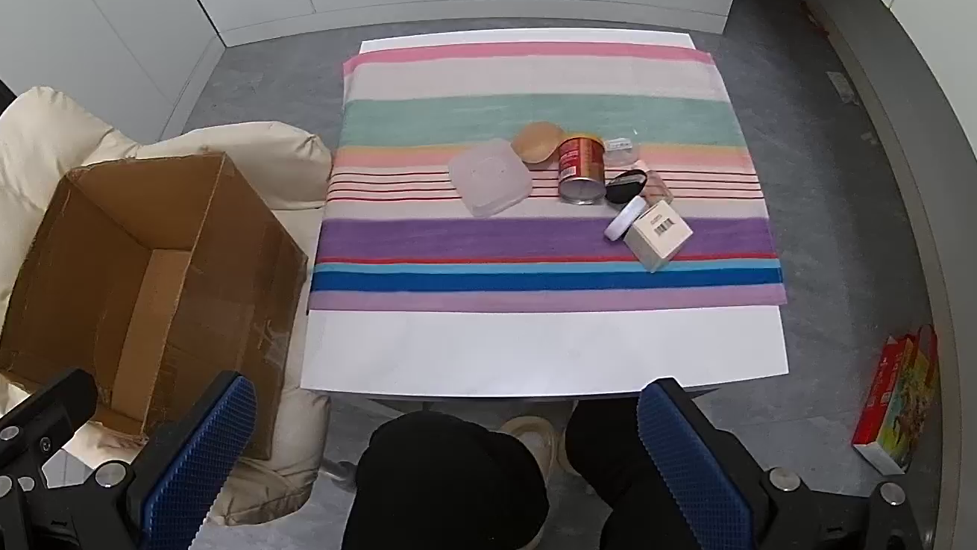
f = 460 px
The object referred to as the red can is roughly 8 centimeters long.
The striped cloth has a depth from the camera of 53 centimeters.
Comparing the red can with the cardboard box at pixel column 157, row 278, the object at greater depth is the cardboard box.
